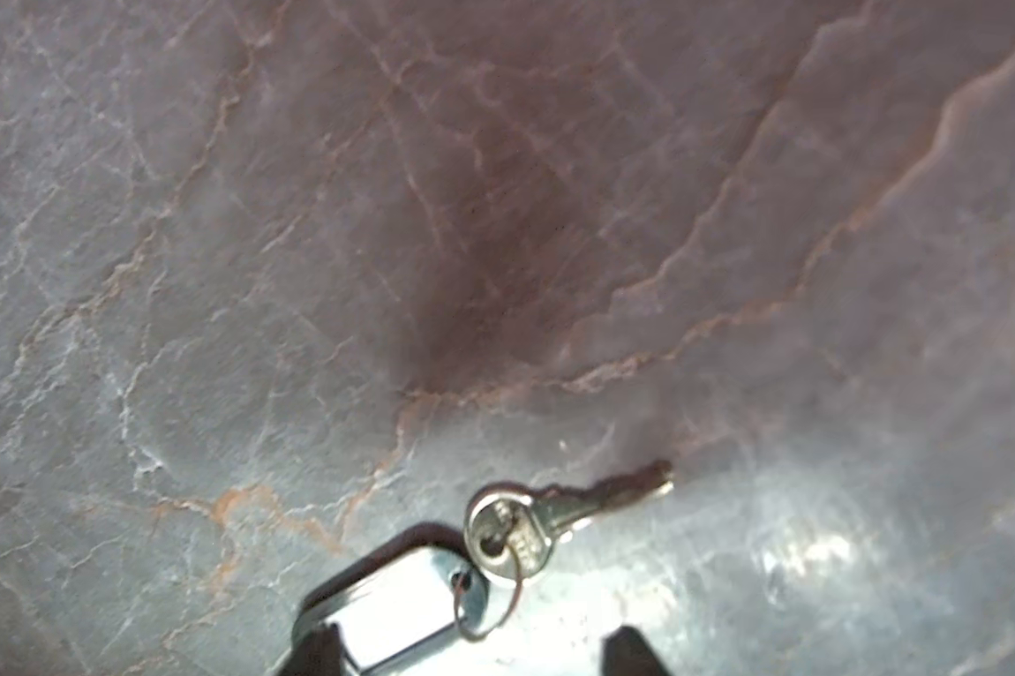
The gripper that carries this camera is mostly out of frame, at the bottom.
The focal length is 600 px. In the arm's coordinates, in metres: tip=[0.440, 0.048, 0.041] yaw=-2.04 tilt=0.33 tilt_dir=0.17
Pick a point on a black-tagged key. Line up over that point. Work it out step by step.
Black-tagged key: pixel (489, 544)
Where the gripper would land: (494, 567)
Error right in the picture ≈ -0.001 m
Error up in the picture ≈ 0.005 m
Picture right, in the arm's axes = (cos(yaw), sin(yaw)) = (cos(-2.04), sin(-2.04)) = (-0.452, -0.892)
Picture up, in the arm's axes = (-sin(yaw), cos(yaw)) = (0.892, -0.452)
Move = error right * picture right + error up * picture up = -0.001 * (-0.452, -0.892) + 0.005 * (0.892, -0.452) = (0.005, -0.001) m
Target = tip + move = (0.440, 0.048) + (0.005, -0.001) = (0.445, 0.047) m
Length of the move = sqrt(0.005^2 + (-0.001)^2) = 0.005 m
Lined up before moving (within 0.02 m)? 0.005 < 0.02, so yes
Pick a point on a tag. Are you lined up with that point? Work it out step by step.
Tag: pixel (395, 626)
Where the gripper would land: (494, 567)
Error right in the picture ≈ -0.021 m
Error up in the picture ≈ -0.014 m
Picture right, in the arm's axes = (cos(yaw), sin(yaw)) = (cos(-2.04), sin(-2.04)) = (-0.452, -0.892)
Picture up, in the arm's axes = (-sin(yaw), cos(yaw)) = (0.892, -0.452)
Move = error right * picture right + error up * picture up = -0.021 * (-0.452, -0.892) + (-0.014) * (0.892, -0.452) = (-0.003, 0.025) m
Target = tip + move = (0.440, 0.048) + (-0.003, 0.025) = (0.437, 0.073) m
Length of the move = sqrt((-0.003)^2 + 0.025^2) = 0.025 m
Lined up (within 0.02 m)? 0.025 >= 0.02, so no
